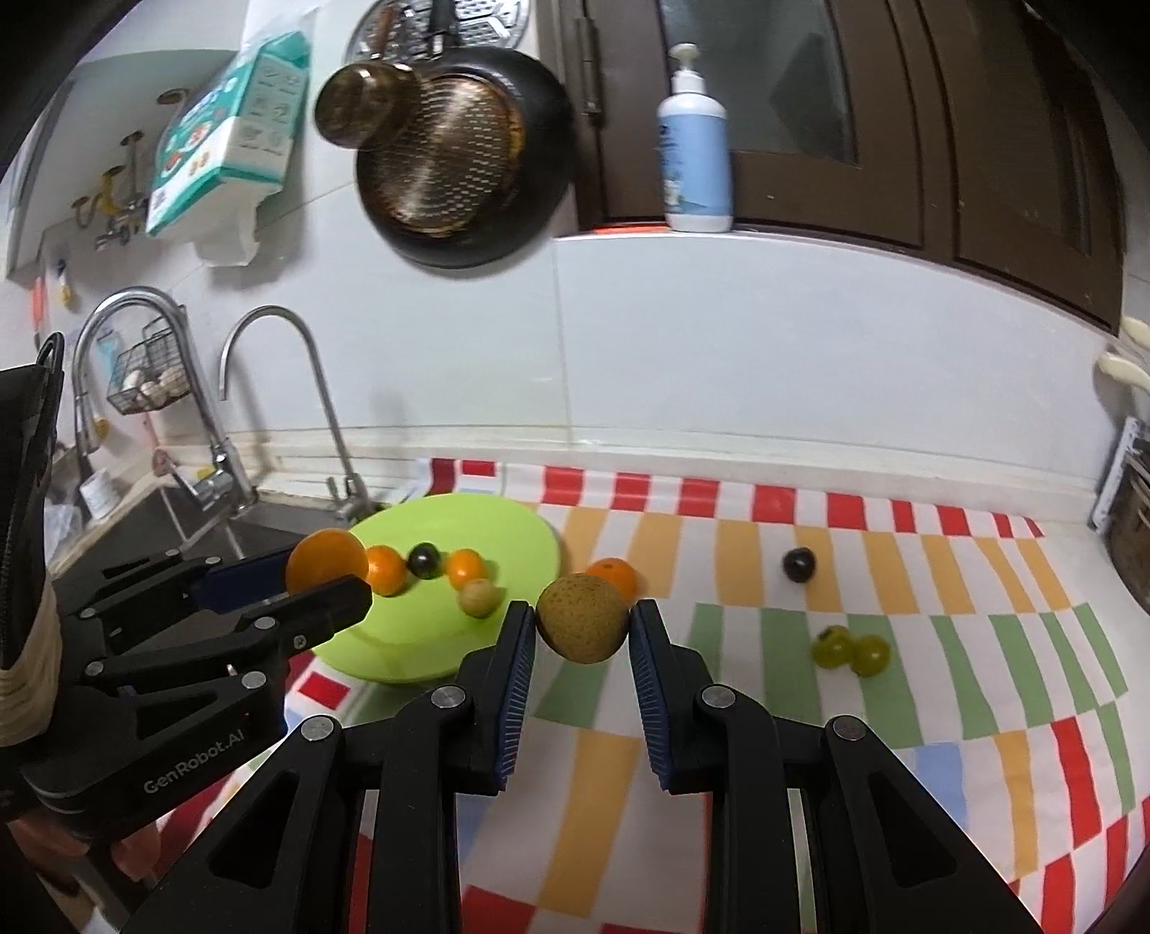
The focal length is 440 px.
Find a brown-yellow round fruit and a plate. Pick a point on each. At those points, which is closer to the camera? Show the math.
Brown-yellow round fruit: pixel (581, 611), depth ≈ 11.6 cm
Plate: pixel (417, 634), depth ≈ 29.4 cm
Compare the depths: 11.6 < 29.4
Closer: brown-yellow round fruit
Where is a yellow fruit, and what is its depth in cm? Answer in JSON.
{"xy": [325, 556], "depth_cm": 15.4}
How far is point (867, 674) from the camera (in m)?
0.23
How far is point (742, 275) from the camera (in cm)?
32.2
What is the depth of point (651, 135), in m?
0.32
